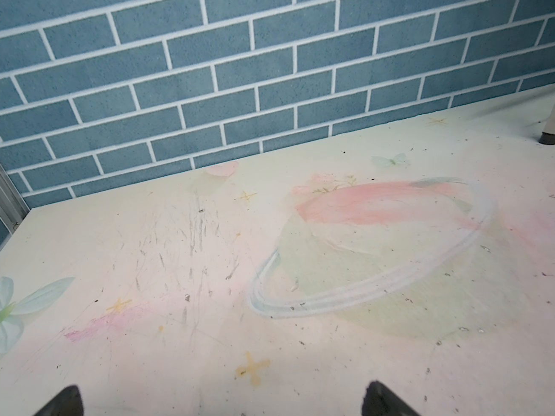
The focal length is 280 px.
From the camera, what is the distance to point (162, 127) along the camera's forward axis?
0.439 meters

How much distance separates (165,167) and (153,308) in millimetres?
294

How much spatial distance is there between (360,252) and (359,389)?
117 millimetres

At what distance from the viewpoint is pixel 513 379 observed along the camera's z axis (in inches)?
7.37

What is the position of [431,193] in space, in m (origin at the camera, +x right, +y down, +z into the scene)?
(0.158, -0.013, 0.343)

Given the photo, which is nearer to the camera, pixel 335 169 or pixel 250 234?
pixel 250 234

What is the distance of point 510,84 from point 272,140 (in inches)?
16.49

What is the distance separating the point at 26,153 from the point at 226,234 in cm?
36.7

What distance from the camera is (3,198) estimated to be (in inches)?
15.11

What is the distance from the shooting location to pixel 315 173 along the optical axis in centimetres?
39.7

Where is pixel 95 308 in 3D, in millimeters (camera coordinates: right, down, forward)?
(-167, 87, 231)

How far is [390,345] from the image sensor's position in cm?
20.3

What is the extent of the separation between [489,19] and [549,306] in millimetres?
460

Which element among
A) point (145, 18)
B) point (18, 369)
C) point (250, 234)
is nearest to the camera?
point (18, 369)

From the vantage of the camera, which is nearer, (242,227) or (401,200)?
(242,227)

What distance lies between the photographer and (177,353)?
7.75 inches

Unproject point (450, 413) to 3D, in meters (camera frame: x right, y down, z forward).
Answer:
(0.092, 0.105, 0.171)

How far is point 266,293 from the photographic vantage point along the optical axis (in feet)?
0.789

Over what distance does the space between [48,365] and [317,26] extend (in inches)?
19.63

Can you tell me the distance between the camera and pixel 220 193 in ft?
1.235

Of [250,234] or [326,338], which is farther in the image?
[250,234]

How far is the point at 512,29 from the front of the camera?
54.1cm

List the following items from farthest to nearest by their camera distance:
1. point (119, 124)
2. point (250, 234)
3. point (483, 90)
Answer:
point (483, 90) > point (119, 124) > point (250, 234)
